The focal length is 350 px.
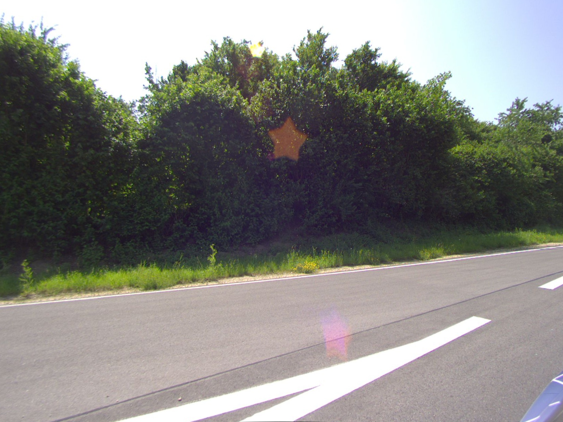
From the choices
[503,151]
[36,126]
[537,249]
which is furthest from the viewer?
[503,151]

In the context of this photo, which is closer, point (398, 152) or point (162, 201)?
point (162, 201)

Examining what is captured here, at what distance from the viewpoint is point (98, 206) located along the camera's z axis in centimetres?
1161

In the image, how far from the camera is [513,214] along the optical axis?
2236 centimetres

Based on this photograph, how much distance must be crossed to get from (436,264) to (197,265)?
6.77 m

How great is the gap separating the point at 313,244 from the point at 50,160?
29.7 feet

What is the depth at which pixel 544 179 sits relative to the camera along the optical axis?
2285 centimetres

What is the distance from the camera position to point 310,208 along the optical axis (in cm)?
1546

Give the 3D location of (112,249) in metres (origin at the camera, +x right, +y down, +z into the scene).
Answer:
(-5.53, 1.22, 11.48)

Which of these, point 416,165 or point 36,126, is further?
point 416,165

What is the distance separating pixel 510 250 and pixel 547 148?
19.8m

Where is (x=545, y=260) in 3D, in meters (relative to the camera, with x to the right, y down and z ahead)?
(7.79, 1.40, 10.29)

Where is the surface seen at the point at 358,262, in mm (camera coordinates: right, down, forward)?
(2414, 1559, 10905)

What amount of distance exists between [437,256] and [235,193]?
7.55 metres

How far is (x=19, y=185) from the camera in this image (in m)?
10.6

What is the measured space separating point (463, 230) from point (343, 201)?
730cm

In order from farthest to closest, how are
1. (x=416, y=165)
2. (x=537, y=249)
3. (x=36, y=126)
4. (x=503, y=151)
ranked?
1. (x=503, y=151)
2. (x=416, y=165)
3. (x=537, y=249)
4. (x=36, y=126)

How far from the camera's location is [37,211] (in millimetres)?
10688

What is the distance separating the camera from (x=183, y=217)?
45.9ft

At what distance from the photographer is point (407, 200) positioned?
59.4 ft

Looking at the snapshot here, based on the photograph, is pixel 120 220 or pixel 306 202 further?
pixel 306 202

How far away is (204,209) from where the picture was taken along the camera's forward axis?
1261 cm

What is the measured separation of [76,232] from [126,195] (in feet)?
6.85
